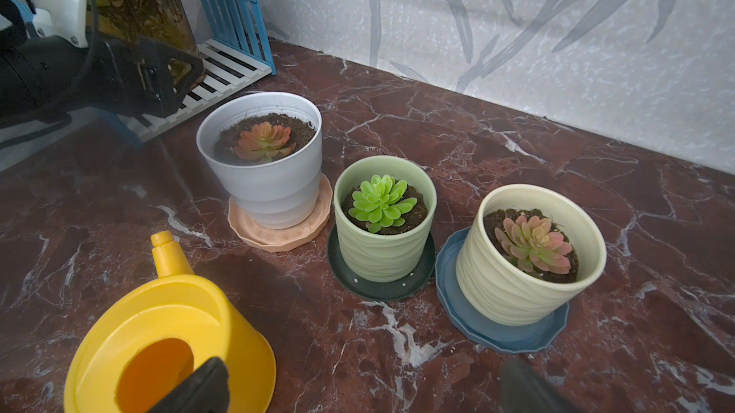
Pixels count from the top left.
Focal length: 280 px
What is the separation between the fingertips and the yellow watering can at column 165, row 346? Answer: 16.2 cm
